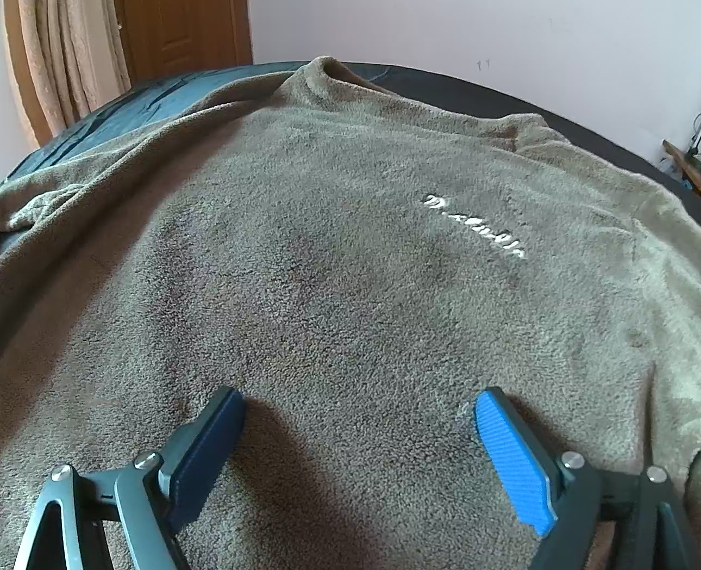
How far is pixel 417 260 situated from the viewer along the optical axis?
0.503 feet

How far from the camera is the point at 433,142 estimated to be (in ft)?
0.757

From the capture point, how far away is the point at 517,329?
0.415 ft

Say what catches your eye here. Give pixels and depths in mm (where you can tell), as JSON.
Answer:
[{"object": "grey-brown fleece sweater", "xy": [339, 256], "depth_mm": 154}, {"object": "dark bed cover", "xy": [111, 115], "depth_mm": 404}, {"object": "wooden door", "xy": [181, 0]}, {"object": "beige curtain", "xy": [56, 38]}]

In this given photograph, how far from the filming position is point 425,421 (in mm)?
105

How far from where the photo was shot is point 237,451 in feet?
0.320

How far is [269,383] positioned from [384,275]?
0.068 meters

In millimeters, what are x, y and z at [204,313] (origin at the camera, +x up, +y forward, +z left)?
(-12, 134, 63)

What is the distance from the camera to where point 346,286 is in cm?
14.3

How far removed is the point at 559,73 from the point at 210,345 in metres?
1.553

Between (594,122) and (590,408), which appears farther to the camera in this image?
(594,122)

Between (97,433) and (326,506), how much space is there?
0.303 ft

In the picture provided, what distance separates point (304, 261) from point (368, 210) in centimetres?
4.9

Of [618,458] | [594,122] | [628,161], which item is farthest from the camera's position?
[594,122]

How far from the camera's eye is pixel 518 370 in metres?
0.115

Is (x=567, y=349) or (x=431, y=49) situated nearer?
(x=567, y=349)

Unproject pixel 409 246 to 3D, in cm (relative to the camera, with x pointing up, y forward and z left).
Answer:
(1.8, 15.9, -2.8)

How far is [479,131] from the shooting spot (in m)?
0.238
